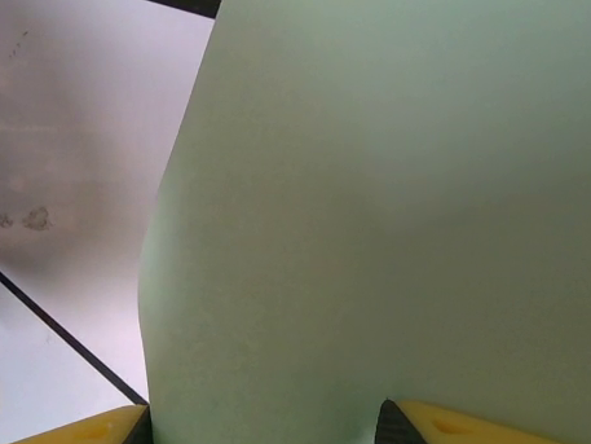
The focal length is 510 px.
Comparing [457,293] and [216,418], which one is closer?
[457,293]

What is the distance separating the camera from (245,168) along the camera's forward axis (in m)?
0.104

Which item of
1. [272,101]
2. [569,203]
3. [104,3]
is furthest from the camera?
[104,3]

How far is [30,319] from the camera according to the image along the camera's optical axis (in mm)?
162

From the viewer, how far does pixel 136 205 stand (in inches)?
4.90

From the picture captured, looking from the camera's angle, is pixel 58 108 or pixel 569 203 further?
pixel 58 108

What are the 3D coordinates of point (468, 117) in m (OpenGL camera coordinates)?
(0.027, 0.017, -0.084)

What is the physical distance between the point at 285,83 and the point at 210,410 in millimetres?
72

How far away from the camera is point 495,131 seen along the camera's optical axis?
3.24 inches

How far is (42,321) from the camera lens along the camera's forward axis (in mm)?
158

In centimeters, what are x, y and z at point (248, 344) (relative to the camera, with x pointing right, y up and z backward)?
(-1.0, -2.6, -10.8)

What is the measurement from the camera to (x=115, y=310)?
135 millimetres

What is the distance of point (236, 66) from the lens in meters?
0.102

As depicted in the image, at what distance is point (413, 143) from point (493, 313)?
0.103ft

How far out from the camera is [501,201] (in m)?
0.084

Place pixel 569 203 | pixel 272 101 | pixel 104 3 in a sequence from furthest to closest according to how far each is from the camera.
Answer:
pixel 104 3 → pixel 272 101 → pixel 569 203

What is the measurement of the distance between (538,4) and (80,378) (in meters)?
0.148

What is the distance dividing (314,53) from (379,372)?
5.9 cm

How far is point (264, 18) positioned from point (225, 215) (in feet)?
0.128

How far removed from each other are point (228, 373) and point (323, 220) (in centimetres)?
4.1

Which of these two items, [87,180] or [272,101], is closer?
[272,101]

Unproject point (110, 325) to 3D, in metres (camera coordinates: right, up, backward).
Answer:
(-0.051, -0.029, -0.137)

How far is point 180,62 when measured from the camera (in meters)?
0.110
